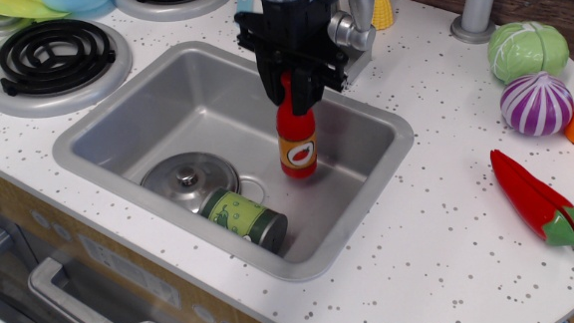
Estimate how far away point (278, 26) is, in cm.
42.8
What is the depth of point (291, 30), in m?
0.423
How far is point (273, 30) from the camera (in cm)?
43.5
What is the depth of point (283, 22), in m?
0.422
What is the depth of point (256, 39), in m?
0.473
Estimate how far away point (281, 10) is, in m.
0.415
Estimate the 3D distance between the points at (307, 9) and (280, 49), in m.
0.036
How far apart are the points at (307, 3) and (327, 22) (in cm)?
3.7
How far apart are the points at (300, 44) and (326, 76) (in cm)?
3.0
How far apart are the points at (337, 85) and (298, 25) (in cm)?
5.2
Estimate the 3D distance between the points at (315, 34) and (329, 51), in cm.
2.2
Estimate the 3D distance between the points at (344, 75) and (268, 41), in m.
0.061
